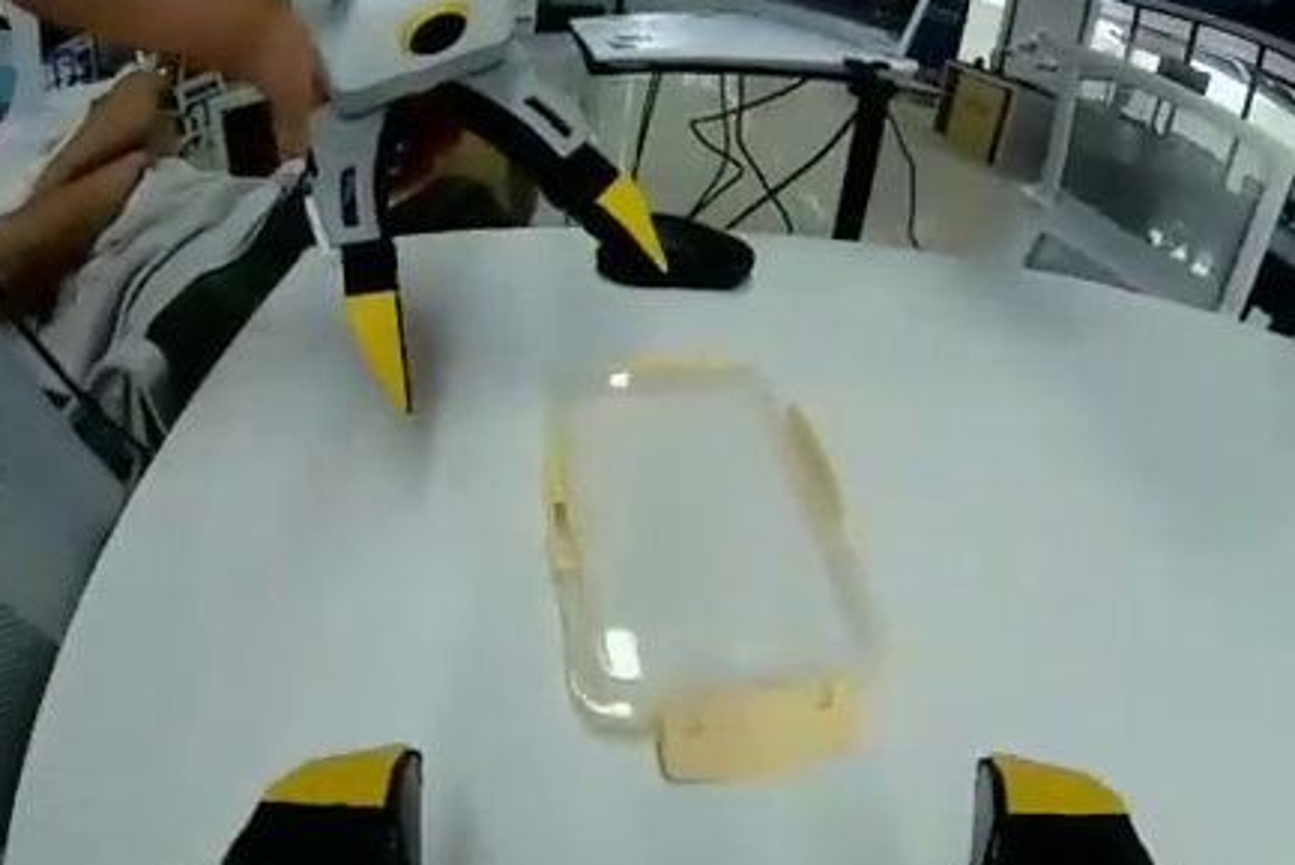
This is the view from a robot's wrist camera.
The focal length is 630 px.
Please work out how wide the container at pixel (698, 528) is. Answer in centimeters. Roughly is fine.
About 11 centimeters
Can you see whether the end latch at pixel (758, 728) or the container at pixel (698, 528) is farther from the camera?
The container
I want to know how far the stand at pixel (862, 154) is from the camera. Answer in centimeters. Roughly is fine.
About 64 centimeters
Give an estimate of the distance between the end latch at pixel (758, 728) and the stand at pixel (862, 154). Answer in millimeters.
About 659 millimeters
